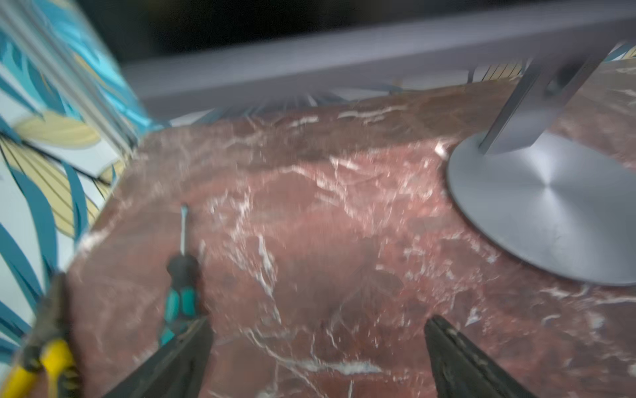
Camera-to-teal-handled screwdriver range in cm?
Maybe 18.7 centimetres.
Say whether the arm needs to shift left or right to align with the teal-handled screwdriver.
left
